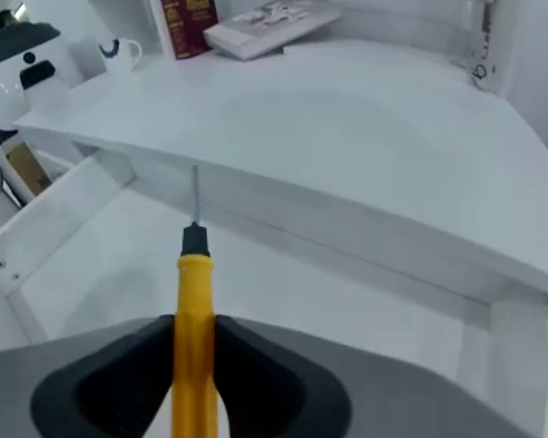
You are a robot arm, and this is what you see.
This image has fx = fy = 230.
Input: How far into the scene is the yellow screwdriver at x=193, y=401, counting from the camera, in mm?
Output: roughly 87 mm
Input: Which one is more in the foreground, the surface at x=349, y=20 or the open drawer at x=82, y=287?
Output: the open drawer at x=82, y=287
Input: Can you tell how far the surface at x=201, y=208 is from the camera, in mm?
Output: roughly 317 mm
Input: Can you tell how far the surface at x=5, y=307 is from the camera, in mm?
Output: roughly 161 mm
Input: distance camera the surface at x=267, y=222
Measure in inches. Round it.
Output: roughly 12 in
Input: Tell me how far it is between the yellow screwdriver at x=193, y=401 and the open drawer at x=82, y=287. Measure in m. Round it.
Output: roughly 0.24 m
